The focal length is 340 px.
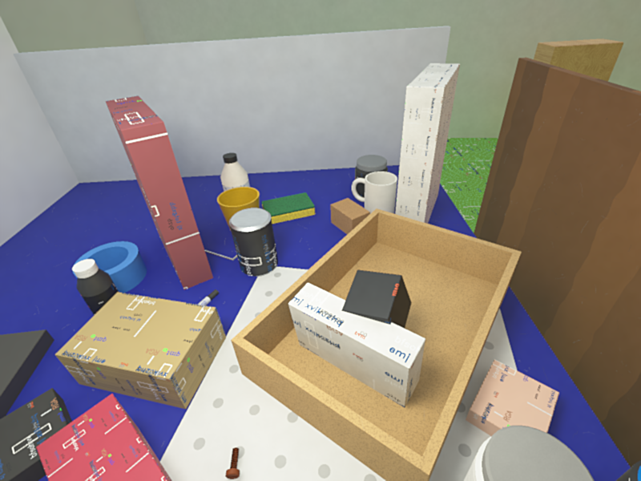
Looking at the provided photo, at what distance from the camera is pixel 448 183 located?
268.5cm

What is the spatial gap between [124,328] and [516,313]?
58.1cm

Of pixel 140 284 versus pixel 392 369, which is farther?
pixel 140 284

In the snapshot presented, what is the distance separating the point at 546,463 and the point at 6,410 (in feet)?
2.006

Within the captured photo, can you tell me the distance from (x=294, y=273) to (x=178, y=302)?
216 millimetres

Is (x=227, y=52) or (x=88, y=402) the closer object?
(x=88, y=402)

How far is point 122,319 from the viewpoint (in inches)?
18.82

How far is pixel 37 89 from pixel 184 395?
0.923 metres

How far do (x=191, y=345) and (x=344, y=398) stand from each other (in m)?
0.208

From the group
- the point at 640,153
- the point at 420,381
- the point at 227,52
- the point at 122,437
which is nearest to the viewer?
the point at 122,437

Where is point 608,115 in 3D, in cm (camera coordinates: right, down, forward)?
(51.5, -22.3, 60.9)

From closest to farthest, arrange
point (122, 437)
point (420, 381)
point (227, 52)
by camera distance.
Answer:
point (122, 437), point (420, 381), point (227, 52)

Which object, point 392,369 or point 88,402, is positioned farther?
point 88,402

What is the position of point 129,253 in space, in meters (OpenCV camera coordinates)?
(-0.359, 0.025, 0.641)

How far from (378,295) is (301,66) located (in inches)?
26.65

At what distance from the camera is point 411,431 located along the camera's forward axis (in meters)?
0.399

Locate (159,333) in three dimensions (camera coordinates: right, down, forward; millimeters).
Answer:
(-216, 124, 455)

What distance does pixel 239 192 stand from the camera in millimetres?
755

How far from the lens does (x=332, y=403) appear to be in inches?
14.08

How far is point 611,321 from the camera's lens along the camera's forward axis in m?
0.625

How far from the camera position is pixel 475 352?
0.399 m

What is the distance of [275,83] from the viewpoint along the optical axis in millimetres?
878

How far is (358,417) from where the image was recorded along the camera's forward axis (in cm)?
34.5
